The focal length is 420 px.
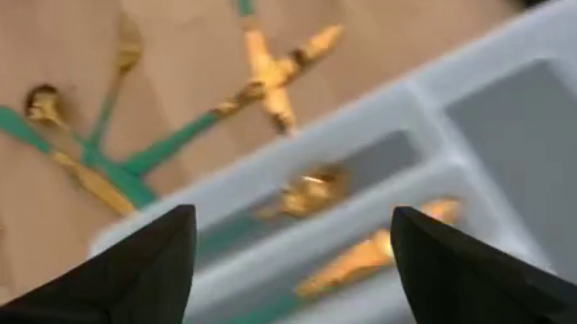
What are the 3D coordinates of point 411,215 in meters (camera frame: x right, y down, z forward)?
(0.029, 0.013, 0.102)

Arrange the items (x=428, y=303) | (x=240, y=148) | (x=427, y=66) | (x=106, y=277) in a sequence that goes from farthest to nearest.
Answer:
(x=240, y=148), (x=427, y=66), (x=428, y=303), (x=106, y=277)

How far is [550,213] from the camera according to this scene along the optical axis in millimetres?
294

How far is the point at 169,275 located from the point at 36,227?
358 mm

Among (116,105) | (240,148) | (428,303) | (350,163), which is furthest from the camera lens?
(116,105)

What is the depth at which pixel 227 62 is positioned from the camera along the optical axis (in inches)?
14.97

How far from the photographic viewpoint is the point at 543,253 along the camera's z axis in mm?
288

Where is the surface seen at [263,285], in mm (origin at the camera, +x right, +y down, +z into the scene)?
(-19, 92, 315)

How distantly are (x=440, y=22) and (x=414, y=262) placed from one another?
306mm

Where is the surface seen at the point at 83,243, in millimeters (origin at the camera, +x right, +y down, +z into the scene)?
(-180, 71, 356)

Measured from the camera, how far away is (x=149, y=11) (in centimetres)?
41.4

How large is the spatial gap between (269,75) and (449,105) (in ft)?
0.486

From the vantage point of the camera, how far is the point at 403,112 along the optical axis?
1.021 ft

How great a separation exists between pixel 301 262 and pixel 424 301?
0.227 metres

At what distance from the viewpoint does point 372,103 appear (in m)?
0.294

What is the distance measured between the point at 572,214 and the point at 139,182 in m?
0.326

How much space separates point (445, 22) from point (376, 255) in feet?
0.655

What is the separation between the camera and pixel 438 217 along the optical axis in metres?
0.302

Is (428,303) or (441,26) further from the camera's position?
(441,26)

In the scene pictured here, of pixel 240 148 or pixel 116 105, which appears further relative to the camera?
pixel 116 105

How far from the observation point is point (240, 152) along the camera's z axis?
0.353 m

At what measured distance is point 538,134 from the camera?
1.012 feet

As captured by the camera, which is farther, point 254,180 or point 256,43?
point 256,43
